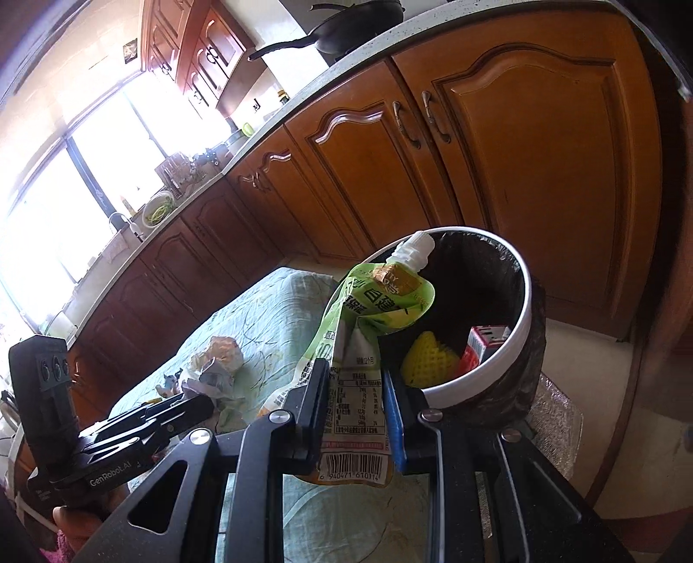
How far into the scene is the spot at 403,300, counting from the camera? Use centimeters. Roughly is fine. Roughly 13 centimeters.
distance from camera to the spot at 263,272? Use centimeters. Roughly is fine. Roughly 169 centimeters.
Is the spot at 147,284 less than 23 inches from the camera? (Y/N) N.
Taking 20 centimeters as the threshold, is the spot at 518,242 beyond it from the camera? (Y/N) Y.
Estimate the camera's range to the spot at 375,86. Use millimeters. Roughly 414 millimeters.
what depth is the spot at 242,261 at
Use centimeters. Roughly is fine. Roughly 159 centimeters.
